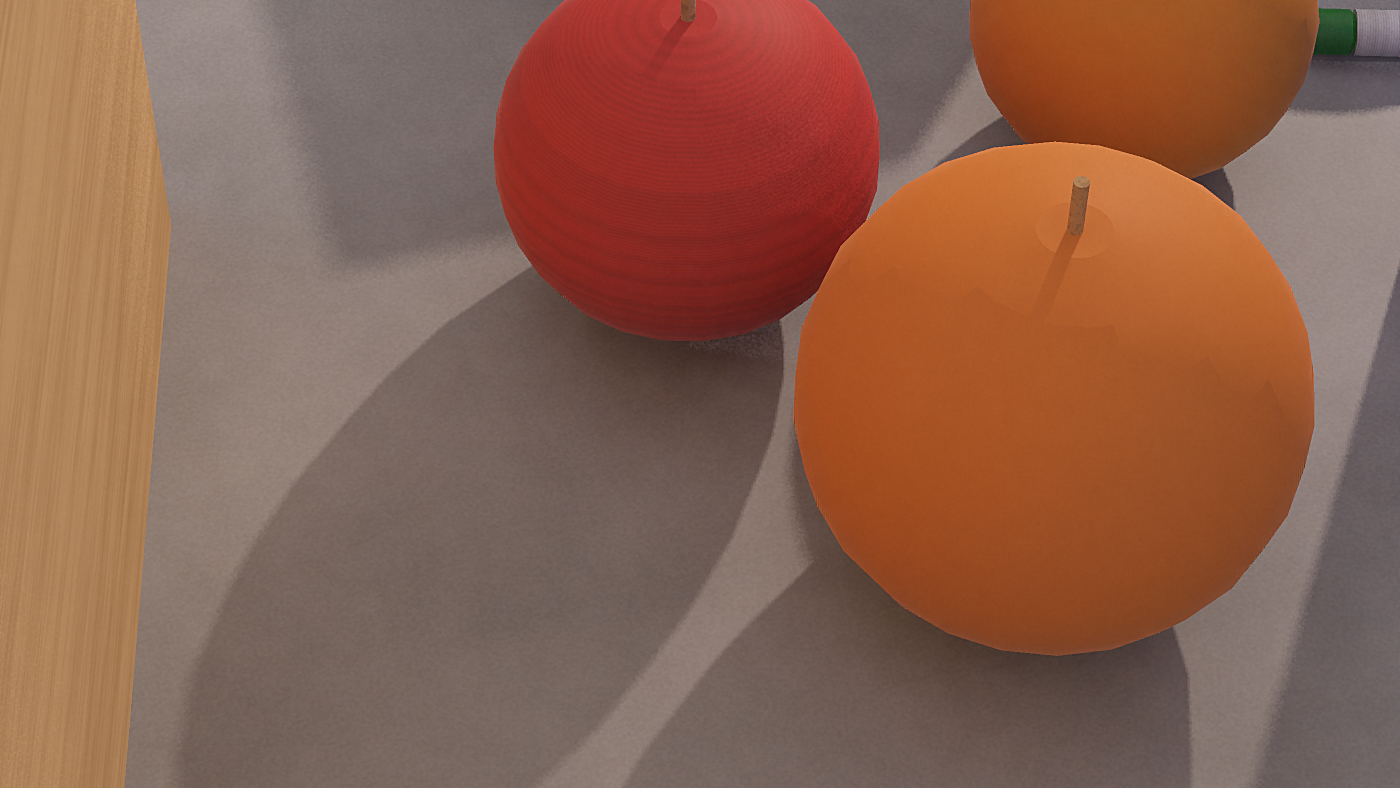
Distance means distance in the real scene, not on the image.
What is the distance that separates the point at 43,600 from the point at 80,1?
0.101 meters

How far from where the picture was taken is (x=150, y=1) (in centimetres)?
63.5

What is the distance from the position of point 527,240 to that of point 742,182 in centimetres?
4.2

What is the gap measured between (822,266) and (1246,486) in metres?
0.095

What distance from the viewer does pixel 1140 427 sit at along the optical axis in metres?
0.478

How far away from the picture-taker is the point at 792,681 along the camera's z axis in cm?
52.7

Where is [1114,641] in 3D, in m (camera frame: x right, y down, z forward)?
(0.065, 0.039, 0.504)

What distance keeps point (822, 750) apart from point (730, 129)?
10.3 cm

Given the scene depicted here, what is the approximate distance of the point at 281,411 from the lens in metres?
0.565

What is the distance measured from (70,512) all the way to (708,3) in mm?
147

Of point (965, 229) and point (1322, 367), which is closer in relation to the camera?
point (965, 229)

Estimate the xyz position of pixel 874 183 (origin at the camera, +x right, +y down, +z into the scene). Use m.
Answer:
(0.030, -0.037, 0.560)

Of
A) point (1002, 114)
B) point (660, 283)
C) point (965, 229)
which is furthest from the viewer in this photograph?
point (1002, 114)

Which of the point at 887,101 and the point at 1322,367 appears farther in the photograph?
the point at 887,101

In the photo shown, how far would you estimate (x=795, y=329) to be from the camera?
579 mm

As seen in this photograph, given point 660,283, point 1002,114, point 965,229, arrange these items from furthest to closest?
point 1002,114, point 660,283, point 965,229

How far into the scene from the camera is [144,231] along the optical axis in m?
0.557

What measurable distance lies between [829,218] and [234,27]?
0.148m

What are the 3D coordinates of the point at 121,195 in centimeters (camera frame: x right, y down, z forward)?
(-9.5, -3.3, 52.9)

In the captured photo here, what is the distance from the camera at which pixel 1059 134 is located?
0.579 m

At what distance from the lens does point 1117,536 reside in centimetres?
48.3

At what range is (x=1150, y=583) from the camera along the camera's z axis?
1.607 ft
